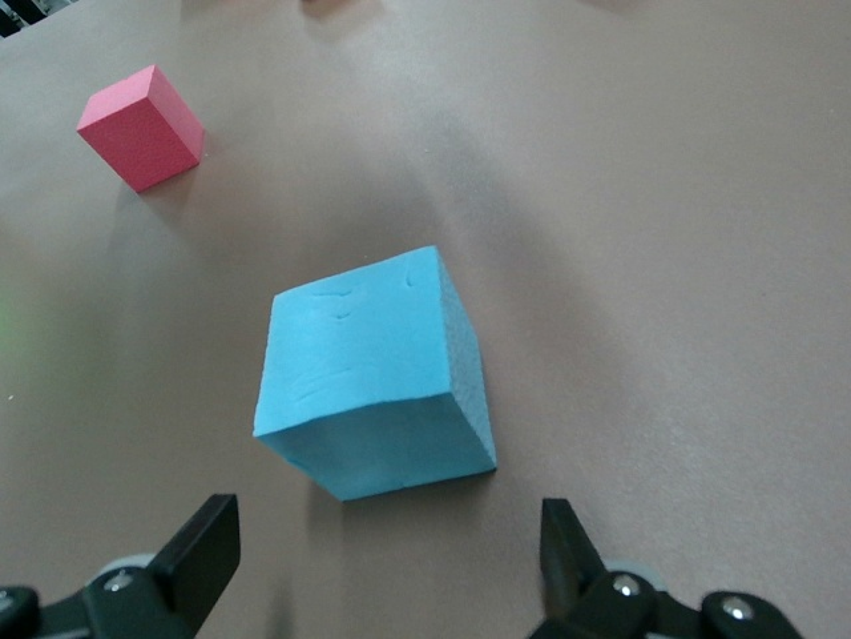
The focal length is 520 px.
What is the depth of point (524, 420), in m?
0.20
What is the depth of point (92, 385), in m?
0.29
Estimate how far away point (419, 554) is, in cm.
17.8
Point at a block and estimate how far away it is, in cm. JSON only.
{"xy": [374, 405], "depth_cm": 15.0}
